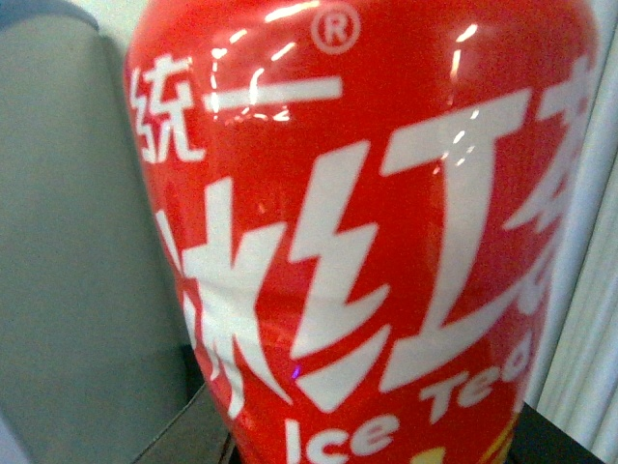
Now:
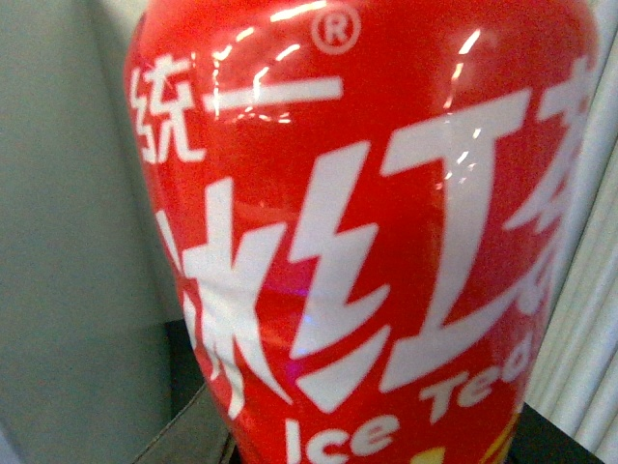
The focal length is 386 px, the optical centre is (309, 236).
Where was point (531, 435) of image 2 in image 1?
on the gripper
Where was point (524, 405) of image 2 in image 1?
on the gripper
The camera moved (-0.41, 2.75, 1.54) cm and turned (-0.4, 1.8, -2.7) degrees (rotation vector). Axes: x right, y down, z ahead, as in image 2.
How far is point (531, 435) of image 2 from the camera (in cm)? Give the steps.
Same point in image 1: it moves with the camera, so can't triangulate
Depth ≈ 6.3 cm
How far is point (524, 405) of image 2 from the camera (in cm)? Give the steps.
Same point in image 1: it moves with the camera, so can't triangulate
Depth ≈ 7.1 cm
